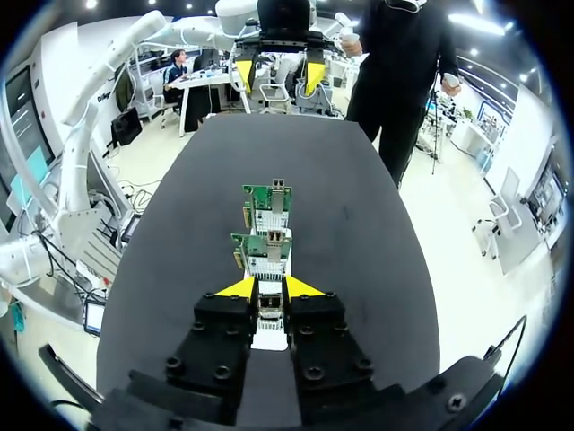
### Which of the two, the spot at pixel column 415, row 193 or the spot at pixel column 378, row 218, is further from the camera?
The spot at pixel column 415, row 193.

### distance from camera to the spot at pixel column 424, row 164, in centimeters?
197.6 cm.

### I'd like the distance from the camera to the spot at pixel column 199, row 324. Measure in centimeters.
6.8 cm.

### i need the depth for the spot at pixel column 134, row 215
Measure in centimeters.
89.0 cm.

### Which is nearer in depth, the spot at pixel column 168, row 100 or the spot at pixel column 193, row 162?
The spot at pixel column 193, row 162.

